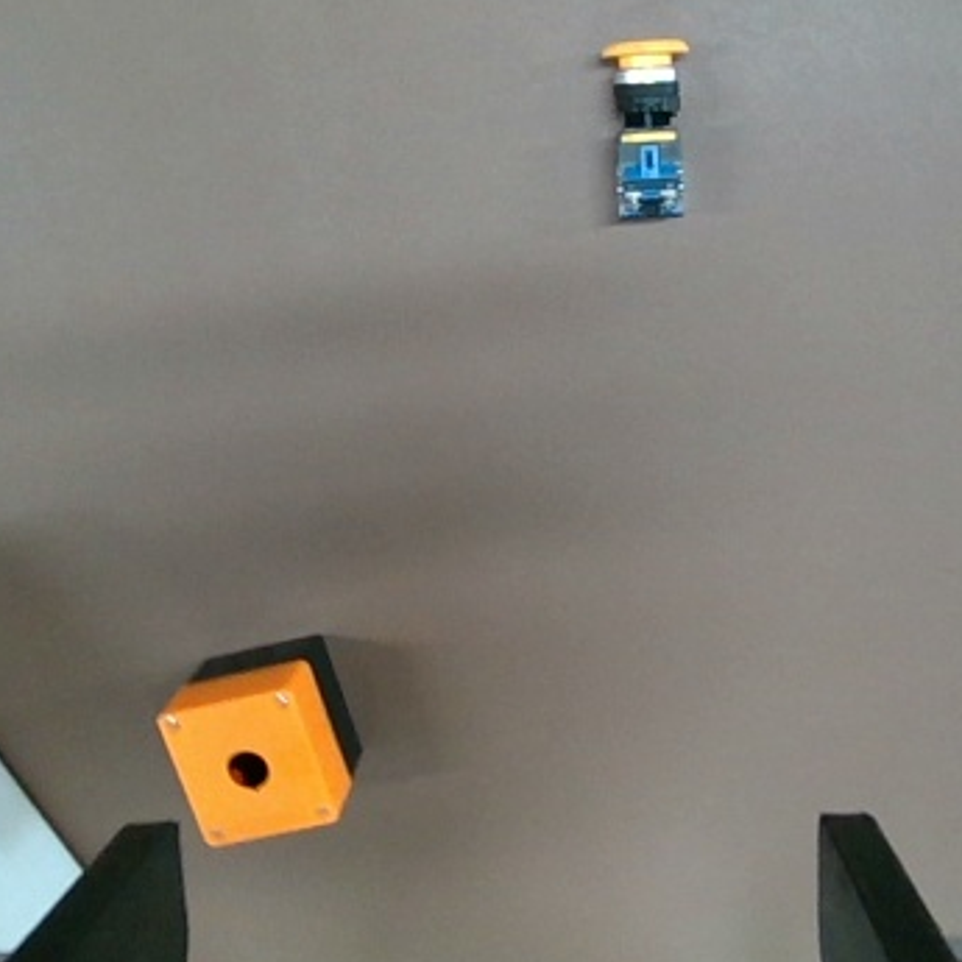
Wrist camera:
The lateral shift required before the jaws line up with the orange cube at [255, 745] is 144 millimeters left.
The image puts the orange cube at [255, 745] at a depth of 536 millimeters.
